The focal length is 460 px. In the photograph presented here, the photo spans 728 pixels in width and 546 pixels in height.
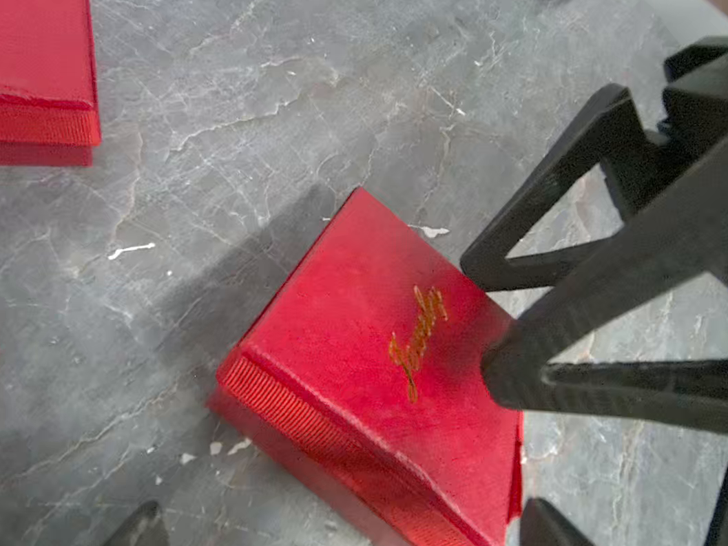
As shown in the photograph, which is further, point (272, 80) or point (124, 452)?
point (272, 80)

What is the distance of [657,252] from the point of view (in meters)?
0.098

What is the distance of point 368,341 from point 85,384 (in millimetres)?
88

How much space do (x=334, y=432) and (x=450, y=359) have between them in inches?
1.80

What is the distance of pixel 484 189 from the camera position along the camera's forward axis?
0.256m

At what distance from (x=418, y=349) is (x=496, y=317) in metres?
0.041

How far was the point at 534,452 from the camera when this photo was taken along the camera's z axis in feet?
0.680

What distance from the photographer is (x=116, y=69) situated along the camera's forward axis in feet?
0.597

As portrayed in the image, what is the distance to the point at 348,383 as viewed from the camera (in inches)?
4.88

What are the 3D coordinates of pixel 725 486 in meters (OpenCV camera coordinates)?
(0.187, 0.103, 0.254)

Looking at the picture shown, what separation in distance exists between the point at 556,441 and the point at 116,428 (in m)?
0.180

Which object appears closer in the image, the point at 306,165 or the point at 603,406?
the point at 603,406

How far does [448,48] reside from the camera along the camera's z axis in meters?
0.288

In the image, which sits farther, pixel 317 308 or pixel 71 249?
pixel 71 249

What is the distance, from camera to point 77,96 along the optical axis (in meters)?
0.131

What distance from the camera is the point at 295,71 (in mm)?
225

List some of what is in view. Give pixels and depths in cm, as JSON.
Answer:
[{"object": "box", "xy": [366, 379], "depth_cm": 12.8}]

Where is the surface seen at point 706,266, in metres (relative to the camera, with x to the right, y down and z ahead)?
(0.067, -0.002, 0.095)
